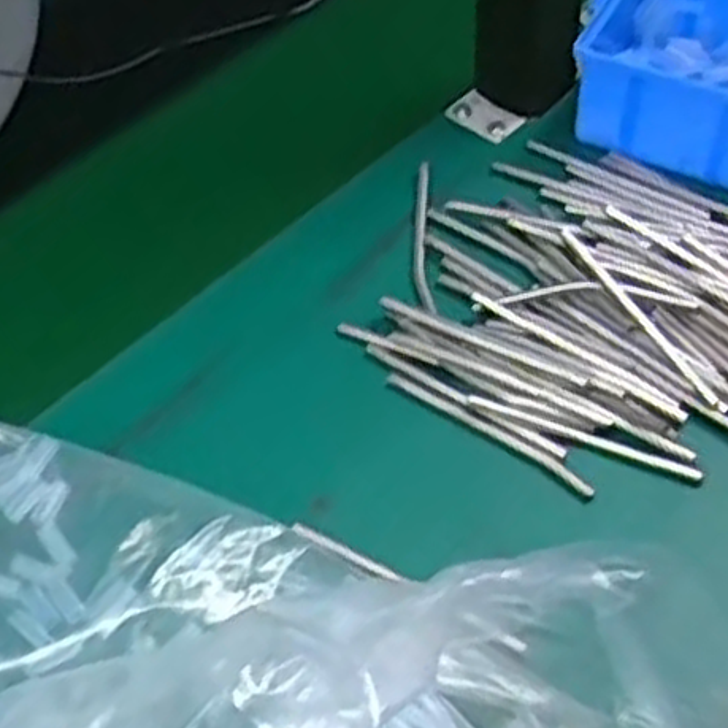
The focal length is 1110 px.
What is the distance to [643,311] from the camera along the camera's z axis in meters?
0.507

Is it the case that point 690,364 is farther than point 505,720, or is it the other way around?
point 690,364

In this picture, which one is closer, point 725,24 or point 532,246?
point 532,246

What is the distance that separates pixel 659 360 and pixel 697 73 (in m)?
0.204

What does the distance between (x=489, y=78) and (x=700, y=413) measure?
0.233m

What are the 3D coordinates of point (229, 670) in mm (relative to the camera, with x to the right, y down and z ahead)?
(-50, 114, 425)

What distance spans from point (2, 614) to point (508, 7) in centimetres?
37.5

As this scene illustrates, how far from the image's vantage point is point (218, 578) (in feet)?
1.445

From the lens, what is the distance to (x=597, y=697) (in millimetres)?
408

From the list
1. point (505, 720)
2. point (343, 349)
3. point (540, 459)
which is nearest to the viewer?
point (505, 720)

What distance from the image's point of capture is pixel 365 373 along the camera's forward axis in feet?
1.706

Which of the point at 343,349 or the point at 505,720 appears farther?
the point at 343,349

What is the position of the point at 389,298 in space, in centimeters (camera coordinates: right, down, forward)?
(1.2, -3.1, 52.6)

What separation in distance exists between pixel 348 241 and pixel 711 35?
0.830 ft

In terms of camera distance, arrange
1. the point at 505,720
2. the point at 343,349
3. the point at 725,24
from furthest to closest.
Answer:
the point at 725,24 → the point at 343,349 → the point at 505,720

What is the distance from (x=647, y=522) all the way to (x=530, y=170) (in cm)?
21.1

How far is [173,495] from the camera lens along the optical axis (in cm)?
47.4

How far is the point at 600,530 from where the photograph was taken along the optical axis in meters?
0.463

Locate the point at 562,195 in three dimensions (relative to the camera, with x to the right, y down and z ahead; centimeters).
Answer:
(10.4, -8.8, 56.9)

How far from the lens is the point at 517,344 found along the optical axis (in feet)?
1.657

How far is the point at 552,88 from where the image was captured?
1.918 ft

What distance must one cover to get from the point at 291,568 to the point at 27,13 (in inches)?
15.06

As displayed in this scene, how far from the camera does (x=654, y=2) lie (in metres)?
0.621
